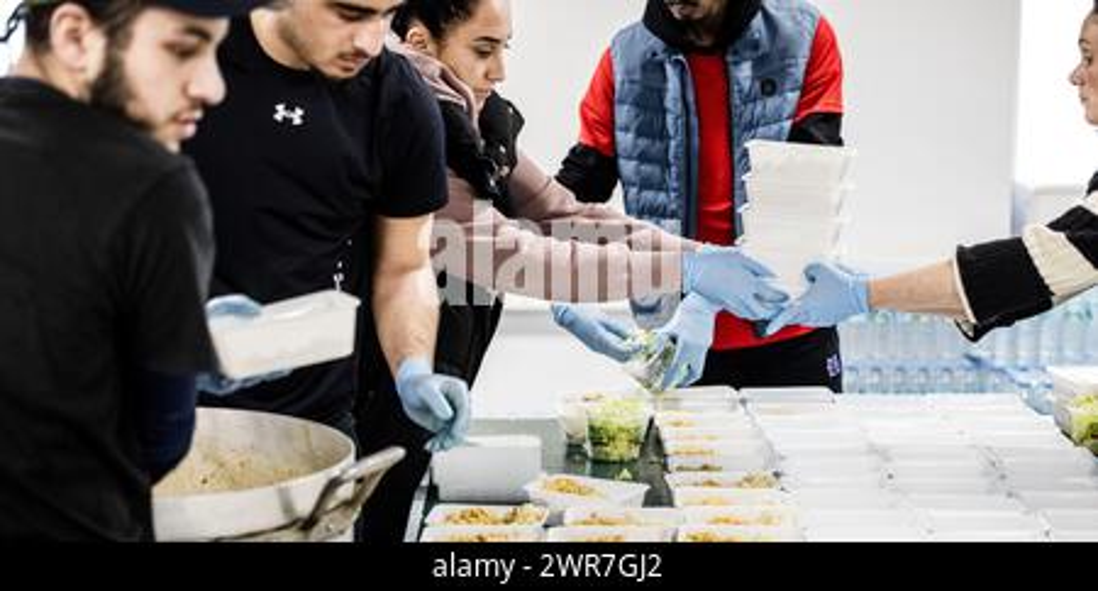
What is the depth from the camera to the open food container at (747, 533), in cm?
238.7
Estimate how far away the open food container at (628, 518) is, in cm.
244.9
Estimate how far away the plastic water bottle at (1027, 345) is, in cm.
542.6
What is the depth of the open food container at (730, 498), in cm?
260.0
